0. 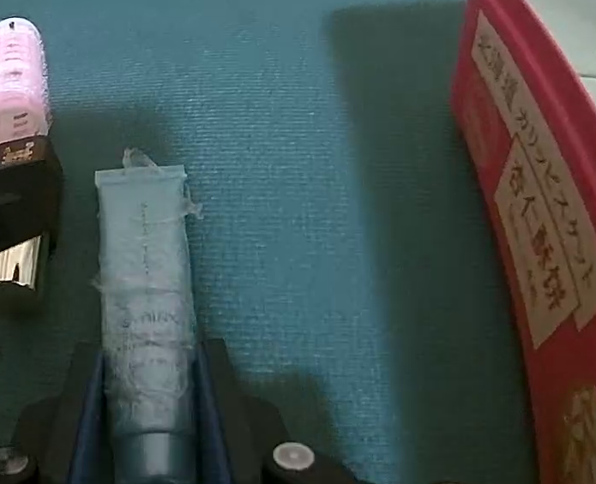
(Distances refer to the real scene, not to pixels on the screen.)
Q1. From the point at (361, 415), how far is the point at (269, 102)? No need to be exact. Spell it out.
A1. Twelve centimetres.

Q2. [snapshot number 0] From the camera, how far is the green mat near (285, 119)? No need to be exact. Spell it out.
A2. Eighteen centimetres.

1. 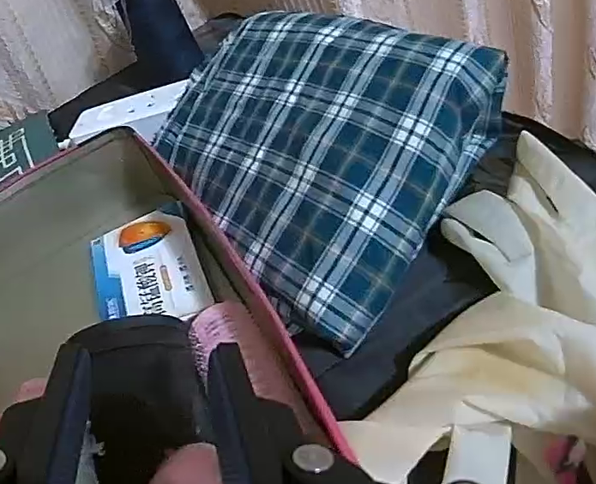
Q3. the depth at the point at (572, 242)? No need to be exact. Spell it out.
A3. Twenty-one centimetres.

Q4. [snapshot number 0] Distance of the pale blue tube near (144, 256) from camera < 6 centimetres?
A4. Nope.

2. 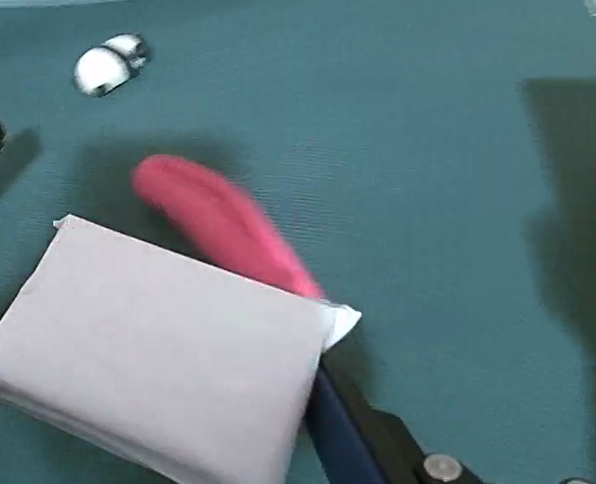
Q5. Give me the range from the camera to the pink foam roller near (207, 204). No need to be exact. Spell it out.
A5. Twenty-two centimetres.

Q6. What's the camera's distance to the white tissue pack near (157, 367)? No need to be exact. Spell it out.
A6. Eleven centimetres.

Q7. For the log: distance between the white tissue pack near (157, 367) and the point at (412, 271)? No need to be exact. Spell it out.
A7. Fourteen centimetres.

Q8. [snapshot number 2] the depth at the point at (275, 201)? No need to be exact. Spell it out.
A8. Twenty-five centimetres.

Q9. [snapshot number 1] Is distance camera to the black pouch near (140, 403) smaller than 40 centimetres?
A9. Yep.

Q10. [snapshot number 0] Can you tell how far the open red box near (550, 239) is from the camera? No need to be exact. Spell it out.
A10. Eleven centimetres.

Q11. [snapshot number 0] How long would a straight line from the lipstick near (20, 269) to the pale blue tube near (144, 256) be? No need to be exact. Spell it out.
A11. Three centimetres.

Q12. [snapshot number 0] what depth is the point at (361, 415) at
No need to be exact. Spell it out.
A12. Twelve centimetres.

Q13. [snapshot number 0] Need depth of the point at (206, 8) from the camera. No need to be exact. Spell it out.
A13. Twenty-three centimetres.

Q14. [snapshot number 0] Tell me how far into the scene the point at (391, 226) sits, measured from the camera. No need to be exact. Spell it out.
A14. Sixteen centimetres.

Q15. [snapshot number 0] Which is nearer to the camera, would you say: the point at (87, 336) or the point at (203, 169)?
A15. The point at (87, 336).

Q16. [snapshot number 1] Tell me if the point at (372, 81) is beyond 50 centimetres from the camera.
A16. Nope.

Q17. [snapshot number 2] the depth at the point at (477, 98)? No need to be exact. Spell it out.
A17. Twenty-nine centimetres.

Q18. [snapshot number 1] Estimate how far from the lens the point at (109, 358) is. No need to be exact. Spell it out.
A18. Eighteen centimetres.

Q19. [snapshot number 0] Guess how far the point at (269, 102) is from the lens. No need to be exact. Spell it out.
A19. Nineteen centimetres.

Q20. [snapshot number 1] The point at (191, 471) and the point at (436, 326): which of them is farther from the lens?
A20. The point at (436, 326).

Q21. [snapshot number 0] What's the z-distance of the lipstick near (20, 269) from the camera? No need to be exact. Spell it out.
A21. Thirteen centimetres.

